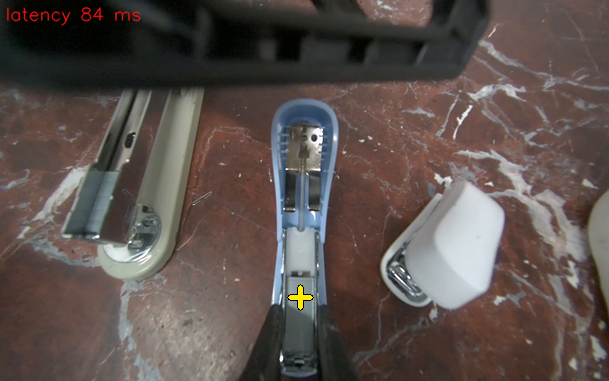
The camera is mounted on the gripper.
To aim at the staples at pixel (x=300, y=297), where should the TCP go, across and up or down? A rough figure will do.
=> right: 0 centimeters; up: 1 centimeter
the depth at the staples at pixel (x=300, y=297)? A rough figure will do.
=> 9 centimeters
